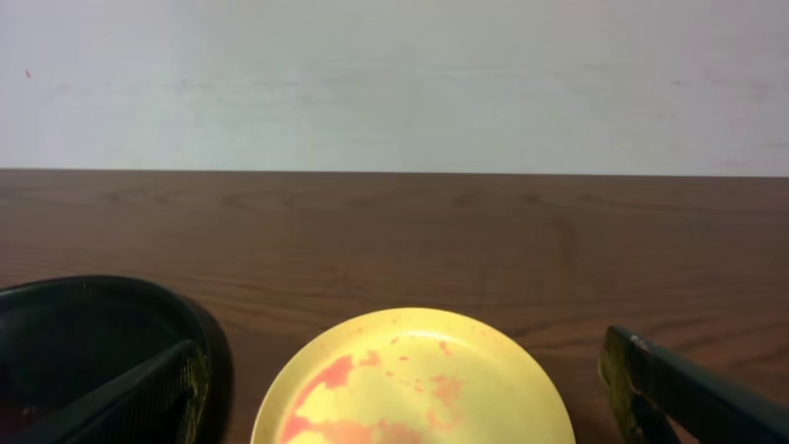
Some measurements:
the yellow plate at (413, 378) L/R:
Right.
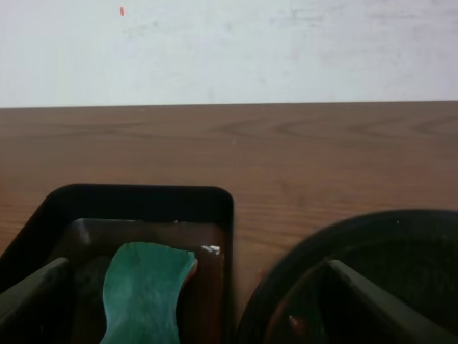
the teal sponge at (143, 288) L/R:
Left.
